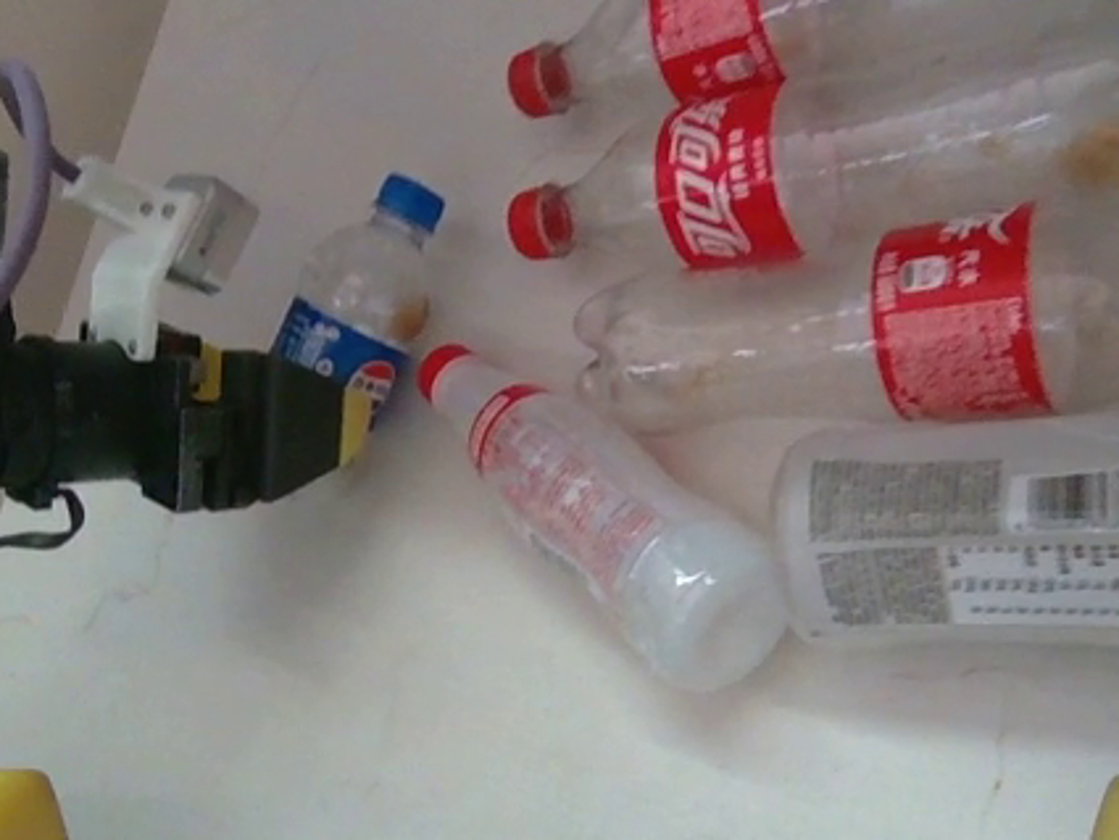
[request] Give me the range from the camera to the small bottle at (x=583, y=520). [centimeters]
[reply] around 35.3 centimeters
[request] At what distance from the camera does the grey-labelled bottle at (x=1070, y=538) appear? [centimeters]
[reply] around 25.8 centimeters
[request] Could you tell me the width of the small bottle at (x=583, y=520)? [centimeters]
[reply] around 5.0 centimeters
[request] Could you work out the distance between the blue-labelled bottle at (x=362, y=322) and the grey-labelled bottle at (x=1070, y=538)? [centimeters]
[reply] around 30.4 centimeters
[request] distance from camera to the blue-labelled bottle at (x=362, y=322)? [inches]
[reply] around 18.0 inches
